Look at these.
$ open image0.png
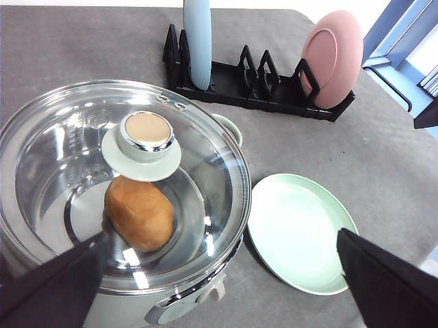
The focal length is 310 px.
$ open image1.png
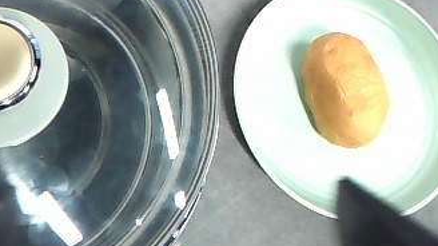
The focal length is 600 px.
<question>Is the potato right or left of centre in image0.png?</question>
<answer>left</answer>
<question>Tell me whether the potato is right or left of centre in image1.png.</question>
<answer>right</answer>
